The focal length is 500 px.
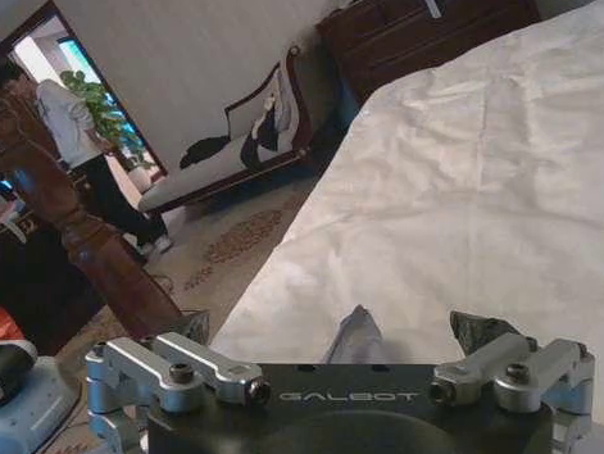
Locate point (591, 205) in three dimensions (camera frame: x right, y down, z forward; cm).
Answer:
(34.2, -2.5, 58.6)

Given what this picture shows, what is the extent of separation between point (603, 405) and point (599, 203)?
0.937 feet

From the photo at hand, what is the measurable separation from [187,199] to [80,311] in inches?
43.37

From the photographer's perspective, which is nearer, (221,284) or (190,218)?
(221,284)

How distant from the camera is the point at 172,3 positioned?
12.539 ft

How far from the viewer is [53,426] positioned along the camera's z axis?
2157 mm

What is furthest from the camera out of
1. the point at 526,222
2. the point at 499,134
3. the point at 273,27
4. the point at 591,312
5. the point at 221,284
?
the point at 273,27

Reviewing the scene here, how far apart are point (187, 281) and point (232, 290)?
1.787ft

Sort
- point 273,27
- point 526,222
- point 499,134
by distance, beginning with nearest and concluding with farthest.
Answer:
1. point 526,222
2. point 499,134
3. point 273,27

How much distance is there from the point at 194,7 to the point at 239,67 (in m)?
0.559

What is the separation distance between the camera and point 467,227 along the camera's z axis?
26.37 inches

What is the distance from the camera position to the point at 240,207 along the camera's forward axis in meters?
3.795

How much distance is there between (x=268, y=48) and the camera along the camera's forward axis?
3768 millimetres

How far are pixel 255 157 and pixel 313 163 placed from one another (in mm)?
395

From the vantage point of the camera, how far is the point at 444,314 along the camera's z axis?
22.12 inches

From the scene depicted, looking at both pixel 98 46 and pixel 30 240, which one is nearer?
pixel 30 240

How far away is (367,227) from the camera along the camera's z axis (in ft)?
2.668

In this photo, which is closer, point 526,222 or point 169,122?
point 526,222

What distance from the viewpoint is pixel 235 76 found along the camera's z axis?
3979mm

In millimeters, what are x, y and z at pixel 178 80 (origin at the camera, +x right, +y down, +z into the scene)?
(-1033, -1233, 4171)

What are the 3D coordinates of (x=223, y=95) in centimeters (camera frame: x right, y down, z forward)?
(-64.5, -108.5, 410.7)

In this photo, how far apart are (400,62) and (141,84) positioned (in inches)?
93.71

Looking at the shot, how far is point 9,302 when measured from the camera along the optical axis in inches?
116.09
